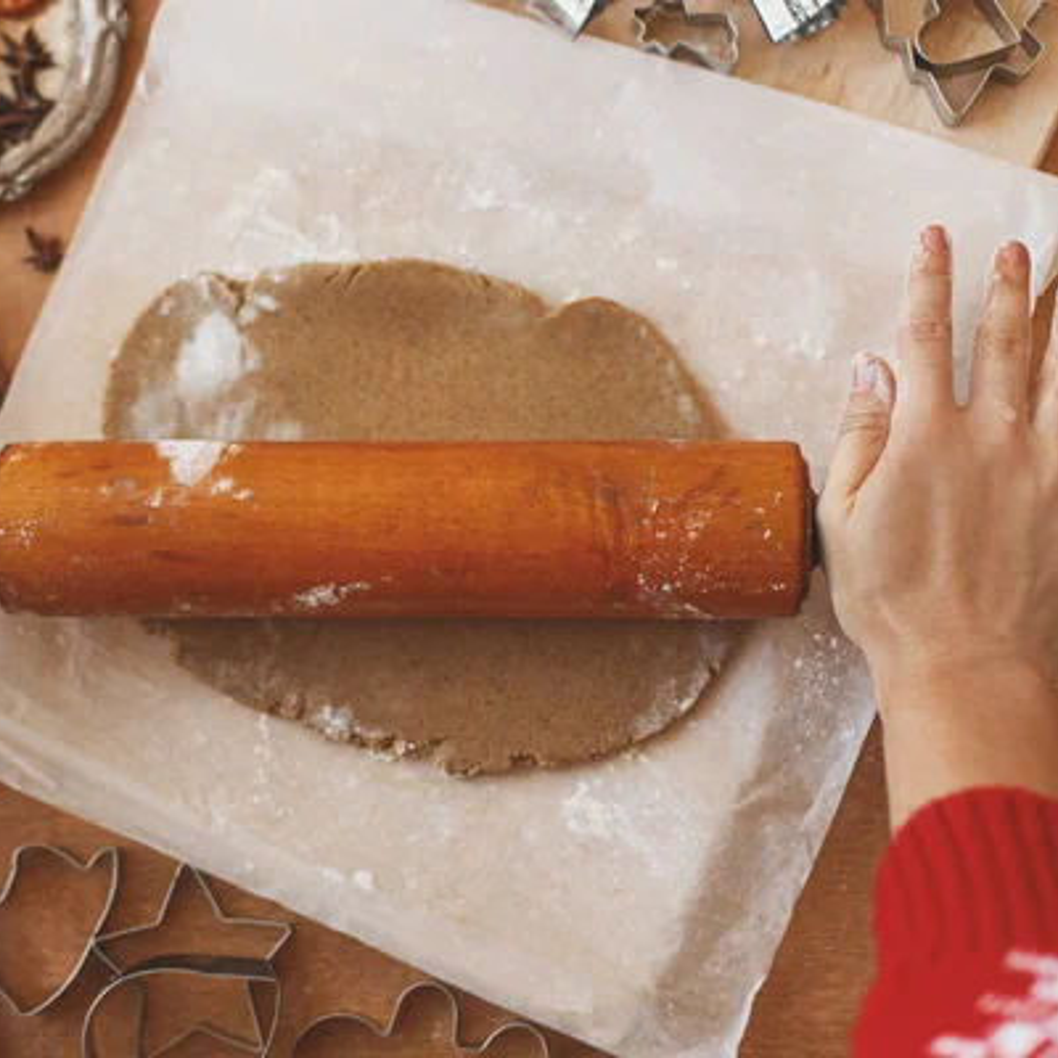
Determine whether the raw gingerbread dough is wider than 0.5 m.
A: No B: Yes
A
If I'm looking through this camera, how far away is the raw gingerbread dough?
A: 0.81 m B: 0.32 m C: 0.51 m D: 0.20 m
A
What's the camera's distance to the metal cookie cutter at (6, 895)?
A: 0.24 m B: 0.81 m C: 0.44 m
B
